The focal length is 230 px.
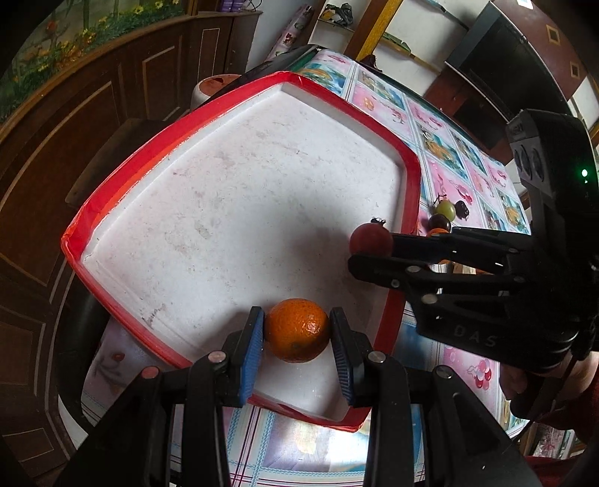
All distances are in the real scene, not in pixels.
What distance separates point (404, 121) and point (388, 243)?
0.349 metres

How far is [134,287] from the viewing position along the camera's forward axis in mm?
110

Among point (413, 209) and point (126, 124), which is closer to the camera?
point (413, 209)

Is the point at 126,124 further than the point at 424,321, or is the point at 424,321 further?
the point at 126,124

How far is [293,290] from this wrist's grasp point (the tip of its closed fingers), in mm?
19

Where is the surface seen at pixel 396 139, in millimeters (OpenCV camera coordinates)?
(121, -139, 240)

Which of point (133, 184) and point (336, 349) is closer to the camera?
point (336, 349)

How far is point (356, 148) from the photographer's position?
239mm

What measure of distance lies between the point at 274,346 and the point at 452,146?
1.837 ft

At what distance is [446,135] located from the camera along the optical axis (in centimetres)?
42.7

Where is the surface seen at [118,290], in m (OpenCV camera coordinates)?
(-0.106, 0.022, 0.106)

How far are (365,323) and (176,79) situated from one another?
52.96 inches

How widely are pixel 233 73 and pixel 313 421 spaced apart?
5.585 feet

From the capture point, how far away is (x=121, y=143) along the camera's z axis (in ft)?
1.516

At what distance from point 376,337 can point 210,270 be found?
11.5 cm

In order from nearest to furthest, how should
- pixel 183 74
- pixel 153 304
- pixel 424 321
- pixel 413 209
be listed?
pixel 424 321, pixel 153 304, pixel 413 209, pixel 183 74

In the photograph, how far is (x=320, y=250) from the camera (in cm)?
16.4

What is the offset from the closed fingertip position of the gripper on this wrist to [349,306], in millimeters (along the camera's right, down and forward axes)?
(36, 2, 24)

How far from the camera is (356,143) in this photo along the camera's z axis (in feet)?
0.802

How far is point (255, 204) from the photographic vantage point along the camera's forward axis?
16.1 centimetres

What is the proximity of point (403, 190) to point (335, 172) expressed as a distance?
0.088 metres

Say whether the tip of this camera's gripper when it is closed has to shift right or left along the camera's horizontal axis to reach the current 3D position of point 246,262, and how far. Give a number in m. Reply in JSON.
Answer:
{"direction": "left", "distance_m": 0.031}

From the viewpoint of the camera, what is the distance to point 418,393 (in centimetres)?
6.1

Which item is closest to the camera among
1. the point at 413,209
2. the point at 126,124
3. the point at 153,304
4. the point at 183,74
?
the point at 153,304

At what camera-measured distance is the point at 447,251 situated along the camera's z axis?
0.134 metres

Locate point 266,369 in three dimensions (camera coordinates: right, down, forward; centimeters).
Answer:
(-1.8, 6.7, 12.0)

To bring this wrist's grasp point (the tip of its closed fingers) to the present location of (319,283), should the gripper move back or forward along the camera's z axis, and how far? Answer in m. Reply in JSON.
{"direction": "forward", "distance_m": 0.023}
